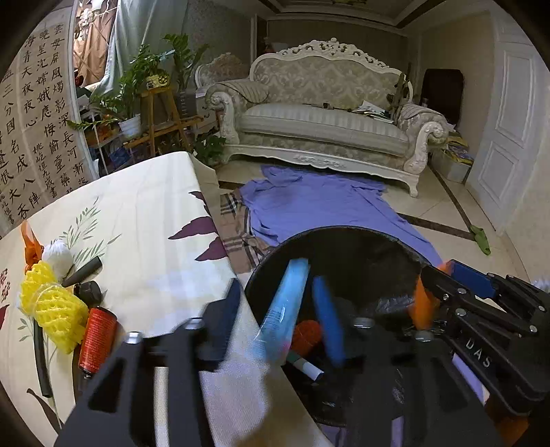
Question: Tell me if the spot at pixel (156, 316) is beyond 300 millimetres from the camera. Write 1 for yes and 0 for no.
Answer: 0

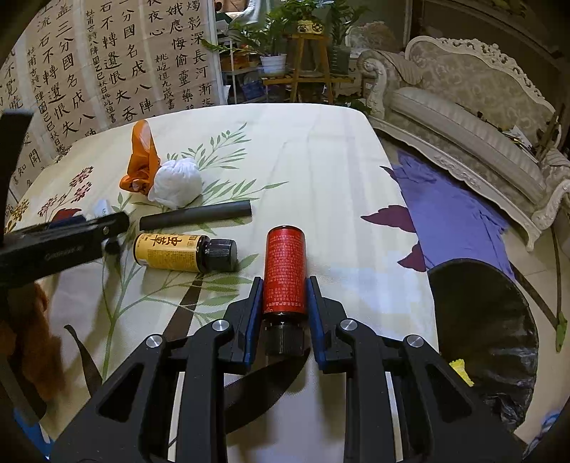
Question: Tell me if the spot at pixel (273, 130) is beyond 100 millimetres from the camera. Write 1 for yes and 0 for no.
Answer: 1

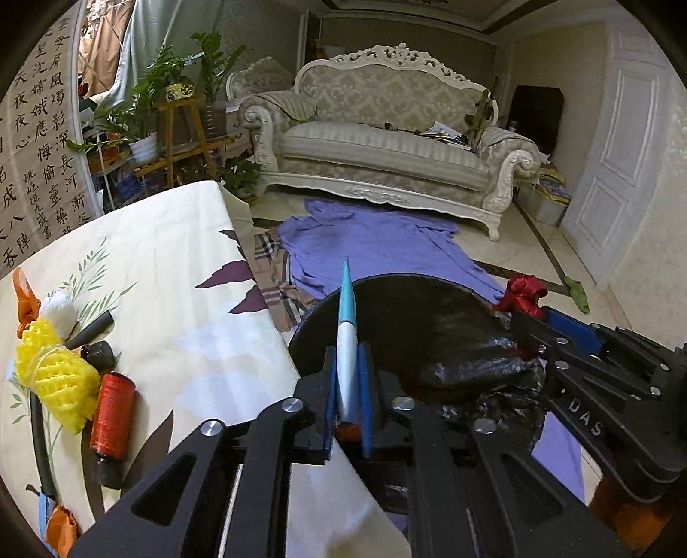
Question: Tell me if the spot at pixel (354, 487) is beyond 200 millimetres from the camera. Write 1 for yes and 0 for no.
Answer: 0

